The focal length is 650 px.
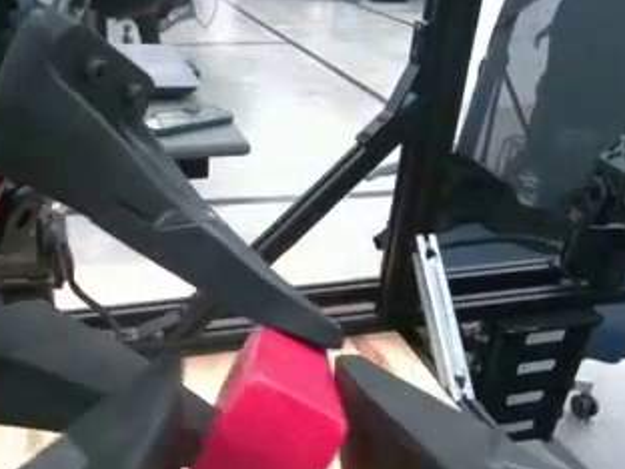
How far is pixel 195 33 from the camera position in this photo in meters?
5.073

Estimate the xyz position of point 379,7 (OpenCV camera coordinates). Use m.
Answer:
(0.503, -1.811, 5.434)

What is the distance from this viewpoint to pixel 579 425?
182.2cm

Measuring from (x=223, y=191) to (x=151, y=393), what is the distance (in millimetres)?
2980

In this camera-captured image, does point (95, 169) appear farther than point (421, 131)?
No

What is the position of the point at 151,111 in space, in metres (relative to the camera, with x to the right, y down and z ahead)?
(-0.264, -0.201, 1.038)

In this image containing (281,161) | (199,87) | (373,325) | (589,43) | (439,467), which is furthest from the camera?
(281,161)

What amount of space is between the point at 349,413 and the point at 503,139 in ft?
5.505

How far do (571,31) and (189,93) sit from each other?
3.091 ft

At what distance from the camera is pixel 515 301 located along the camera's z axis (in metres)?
0.721

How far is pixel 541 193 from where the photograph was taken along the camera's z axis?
5.353 feet

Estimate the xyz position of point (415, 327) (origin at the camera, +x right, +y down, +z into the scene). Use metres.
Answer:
(0.099, 0.093, 0.666)

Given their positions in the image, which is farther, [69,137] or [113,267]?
[113,267]

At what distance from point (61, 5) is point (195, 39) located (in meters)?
5.301

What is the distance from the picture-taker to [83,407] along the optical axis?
117 mm

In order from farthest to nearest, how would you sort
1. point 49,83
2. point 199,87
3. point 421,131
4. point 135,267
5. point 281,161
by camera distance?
point 281,161, point 199,87, point 135,267, point 421,131, point 49,83

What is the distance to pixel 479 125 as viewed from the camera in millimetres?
1732

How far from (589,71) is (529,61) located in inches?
5.36

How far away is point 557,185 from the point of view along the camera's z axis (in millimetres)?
1612

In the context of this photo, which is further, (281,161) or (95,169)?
(281,161)

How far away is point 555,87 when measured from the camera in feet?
5.347

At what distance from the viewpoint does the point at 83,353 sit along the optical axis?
0.132 meters

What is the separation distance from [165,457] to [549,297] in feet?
2.316
